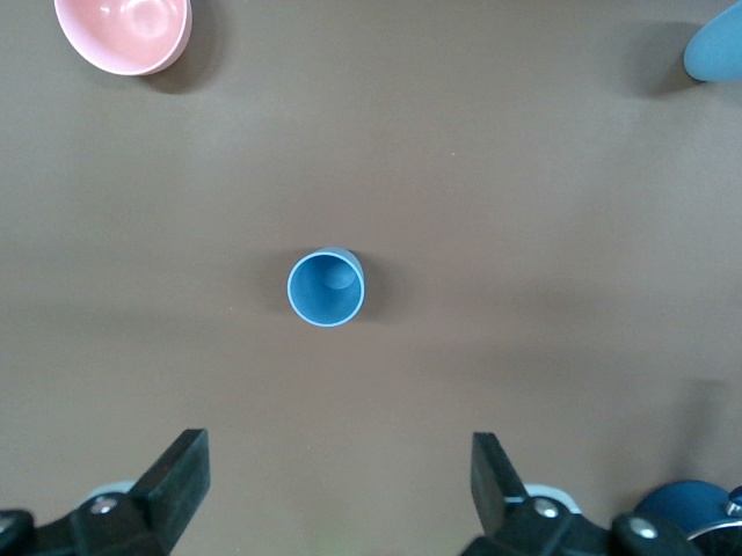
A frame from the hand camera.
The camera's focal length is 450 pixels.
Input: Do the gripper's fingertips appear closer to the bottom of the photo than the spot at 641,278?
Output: Yes.
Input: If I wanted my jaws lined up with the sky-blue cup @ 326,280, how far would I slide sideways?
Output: Something like 4.5 centimeters to the left.
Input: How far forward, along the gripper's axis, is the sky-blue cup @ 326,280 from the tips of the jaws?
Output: About 40.1 centimeters.
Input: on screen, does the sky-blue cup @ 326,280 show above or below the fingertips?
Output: In the shot, the sky-blue cup @ 326,280 is above the fingertips.
